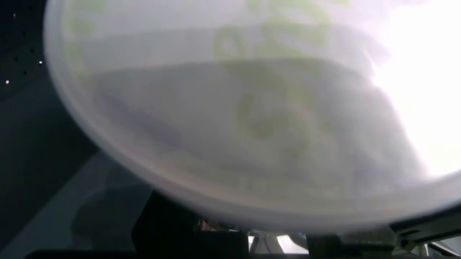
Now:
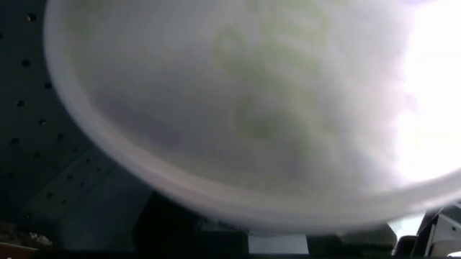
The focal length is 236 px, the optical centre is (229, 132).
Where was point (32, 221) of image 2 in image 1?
out of view
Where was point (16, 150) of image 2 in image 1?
out of view
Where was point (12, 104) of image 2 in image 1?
out of view
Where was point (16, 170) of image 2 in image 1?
out of view
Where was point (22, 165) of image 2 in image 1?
out of view
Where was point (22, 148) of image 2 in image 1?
out of view
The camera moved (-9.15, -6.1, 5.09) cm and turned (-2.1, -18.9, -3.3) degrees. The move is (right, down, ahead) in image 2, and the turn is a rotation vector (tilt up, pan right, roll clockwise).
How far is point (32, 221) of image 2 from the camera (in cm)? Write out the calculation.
Match in image 1: out of view, so can't triangulate
Depth by eye ≈ 24.1 cm
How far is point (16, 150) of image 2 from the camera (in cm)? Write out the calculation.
Match in image 1: out of view, so can't triangulate
Depth by eye ≈ 20.6 cm
